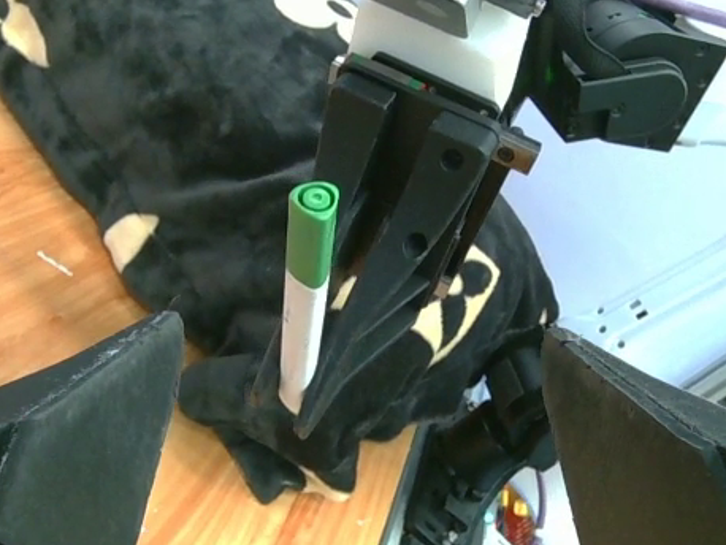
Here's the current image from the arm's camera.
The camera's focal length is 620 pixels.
point column 636, row 438 z distance from camera - 95 millimetres
closest to lens, point column 587, row 103 or point column 468, row 284 - Point column 587, row 103
point column 34, row 32 depth value - 471 millimetres
range to point column 86, row 444 - 100 millimetres
point column 717, row 30 depth estimate - 303 millimetres
distance from camera to point column 441, row 59 - 208 millimetres
